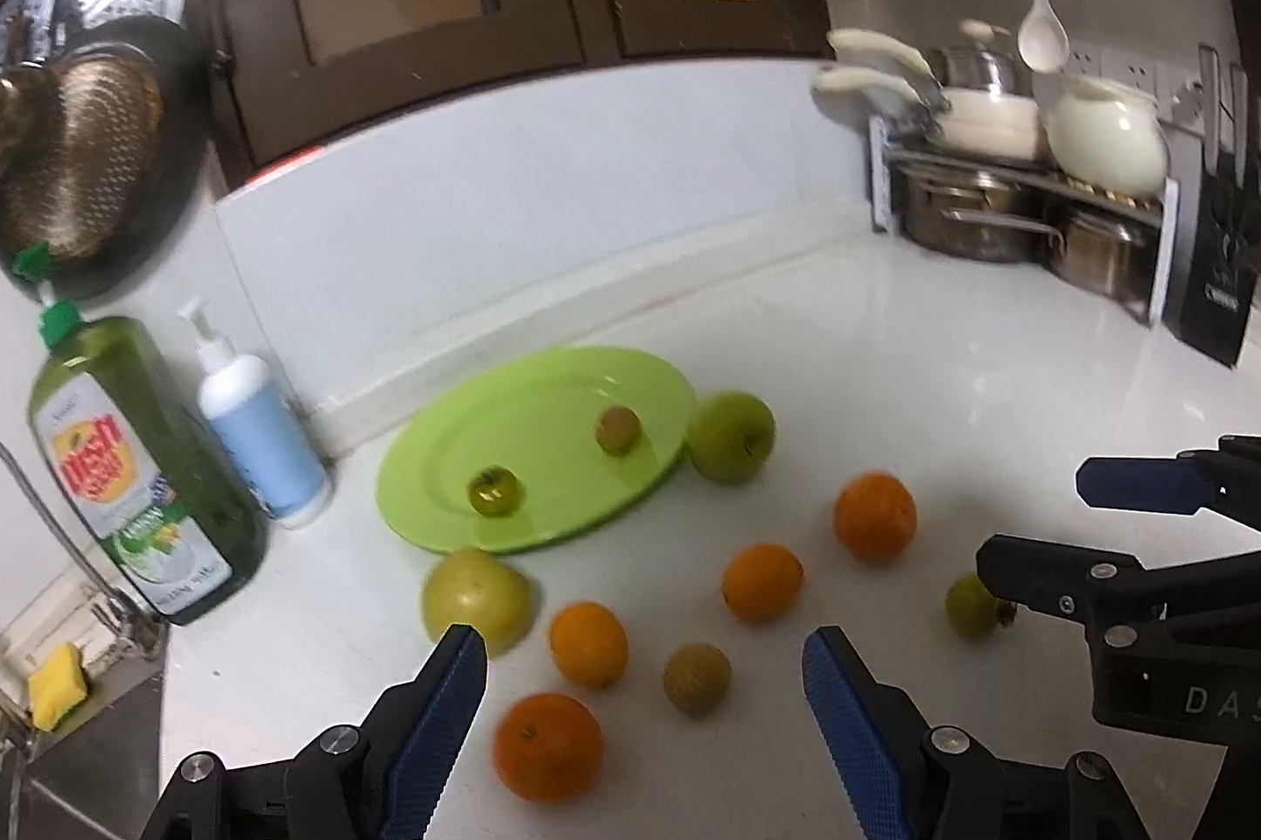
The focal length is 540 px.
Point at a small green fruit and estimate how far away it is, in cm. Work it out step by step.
Pixel: (497, 493)
Edge pixels: (467, 491), (521, 491)
Apparent size = 521 − 467 = 54 px
Physical size ≈ 3.1 cm
Distance from the camera = focal length × physical size / apparent size = 540 × 3.1 / 54 = 31.0 cm
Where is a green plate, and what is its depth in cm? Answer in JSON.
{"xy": [526, 415], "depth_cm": 39.0}
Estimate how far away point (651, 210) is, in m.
0.478
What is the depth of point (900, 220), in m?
0.601
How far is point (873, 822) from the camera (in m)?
0.068
